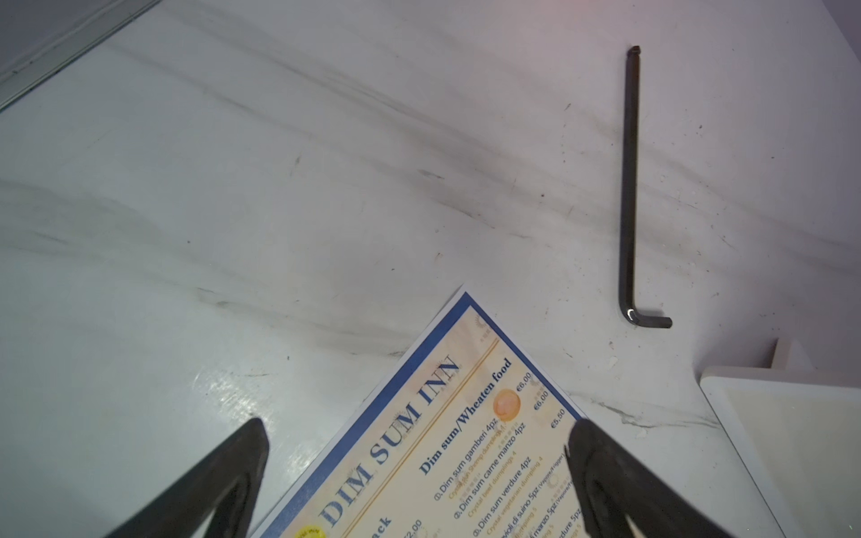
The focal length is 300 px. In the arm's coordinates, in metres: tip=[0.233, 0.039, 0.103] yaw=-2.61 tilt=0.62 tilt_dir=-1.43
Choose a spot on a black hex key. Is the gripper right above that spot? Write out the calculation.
Black hex key: at (629, 186)
Spot straight below the gripper: (386, 370)
Gap right in the image ≈ 0.177 m
Gap up in the image ≈ 0.116 m
Image right, in the arm's axes = (cos(yaw), sin(yaw)) = (cos(-2.61), sin(-2.61)) = (-0.862, -0.507)
Image up, in the arm's axes = (-sin(yaw), cos(yaw)) = (0.507, -0.862)
Move = gap right · image right + gap up · image up = 0.177 · (-0.862, -0.507) + 0.116 · (0.507, -0.862) = (-0.094, -0.190) m
Goal = tip + move = (0.233, 0.039) + (-0.094, -0.190) = (0.139, -0.151) m
Distance to move = √((-0.094)² + (-0.190)²) = 0.212 m
Lined up (within 0.02 m)? 0.212 ≥ 0.02, so no
